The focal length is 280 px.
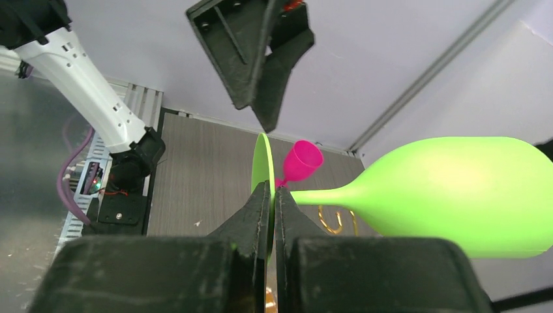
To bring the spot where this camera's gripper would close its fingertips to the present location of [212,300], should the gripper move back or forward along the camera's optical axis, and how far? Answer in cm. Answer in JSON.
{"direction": "back", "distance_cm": 11.7}

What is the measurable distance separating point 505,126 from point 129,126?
2.760 ft

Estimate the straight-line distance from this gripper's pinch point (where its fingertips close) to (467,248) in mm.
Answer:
111

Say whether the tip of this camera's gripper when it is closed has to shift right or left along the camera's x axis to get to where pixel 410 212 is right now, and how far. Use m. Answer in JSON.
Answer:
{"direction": "right", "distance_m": 0.076}

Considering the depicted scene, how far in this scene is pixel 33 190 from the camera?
0.508 metres

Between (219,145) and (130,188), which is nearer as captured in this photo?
(130,188)

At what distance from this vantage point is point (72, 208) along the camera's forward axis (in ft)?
1.644

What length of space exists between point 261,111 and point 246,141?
0.549 meters

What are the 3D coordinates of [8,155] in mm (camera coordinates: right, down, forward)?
(-505, -4, 523)

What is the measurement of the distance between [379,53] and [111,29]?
0.693 m

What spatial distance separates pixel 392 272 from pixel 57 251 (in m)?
0.600

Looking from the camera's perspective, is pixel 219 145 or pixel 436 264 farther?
pixel 219 145

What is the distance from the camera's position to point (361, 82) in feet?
2.878

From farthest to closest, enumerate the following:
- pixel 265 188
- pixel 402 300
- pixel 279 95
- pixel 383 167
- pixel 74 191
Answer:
pixel 74 191
pixel 279 95
pixel 383 167
pixel 265 188
pixel 402 300

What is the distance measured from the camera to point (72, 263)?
1.28 inches

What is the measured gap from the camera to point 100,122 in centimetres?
45.1

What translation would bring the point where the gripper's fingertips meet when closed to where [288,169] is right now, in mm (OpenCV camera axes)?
(29, 12, 541)

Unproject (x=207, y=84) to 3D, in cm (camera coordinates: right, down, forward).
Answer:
(-20.1, -20.9, 80.4)

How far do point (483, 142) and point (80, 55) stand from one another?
498 mm

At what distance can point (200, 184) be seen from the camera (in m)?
0.682

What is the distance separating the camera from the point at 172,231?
22.93 inches

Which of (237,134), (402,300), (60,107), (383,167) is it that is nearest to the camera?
(402,300)

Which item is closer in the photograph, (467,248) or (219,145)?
(467,248)

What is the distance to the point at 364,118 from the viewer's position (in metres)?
1.010

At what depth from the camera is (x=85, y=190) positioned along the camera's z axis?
552mm

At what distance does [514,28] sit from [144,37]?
917mm

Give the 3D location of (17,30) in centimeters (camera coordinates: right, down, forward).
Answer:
(-32.3, -15.7, 34.7)
